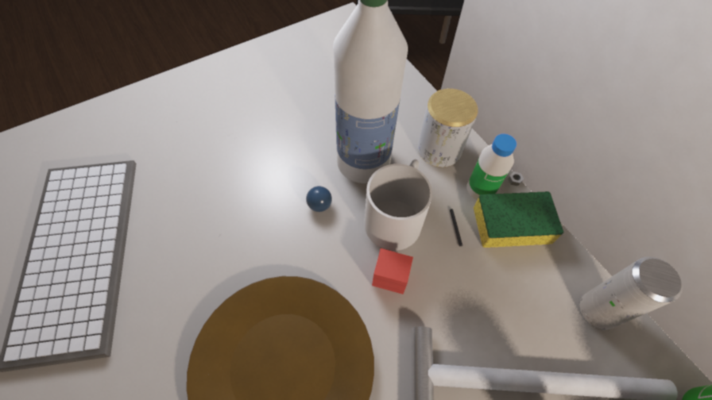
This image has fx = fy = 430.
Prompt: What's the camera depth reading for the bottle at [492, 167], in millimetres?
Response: 596

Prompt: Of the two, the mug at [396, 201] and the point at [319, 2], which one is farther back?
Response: point at [319, 2]

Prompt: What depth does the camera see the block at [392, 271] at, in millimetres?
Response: 559

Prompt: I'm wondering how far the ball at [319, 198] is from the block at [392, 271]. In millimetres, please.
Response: 153

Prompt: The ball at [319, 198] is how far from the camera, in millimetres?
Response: 623

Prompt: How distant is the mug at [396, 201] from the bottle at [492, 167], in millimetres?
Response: 151

